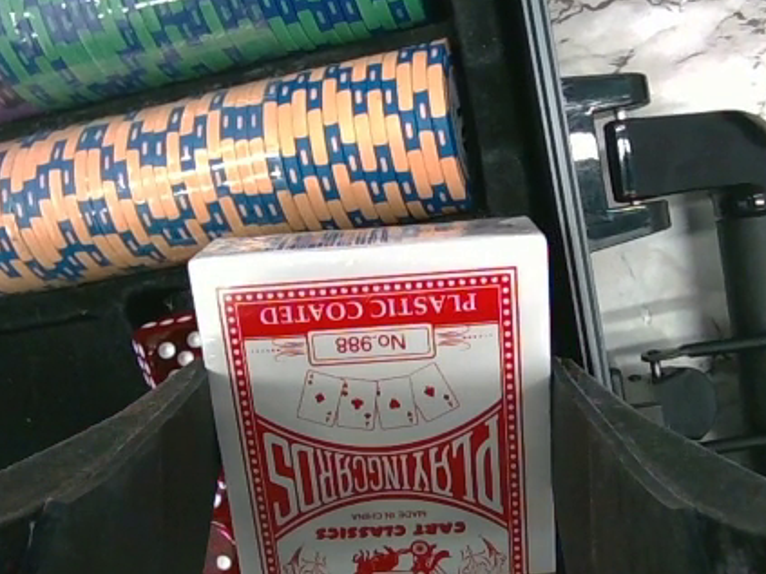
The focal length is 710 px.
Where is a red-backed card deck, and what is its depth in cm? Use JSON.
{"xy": [379, 357], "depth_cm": 12.8}
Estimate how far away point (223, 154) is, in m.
0.156
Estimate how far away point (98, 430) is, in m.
0.104
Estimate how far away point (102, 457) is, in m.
0.093
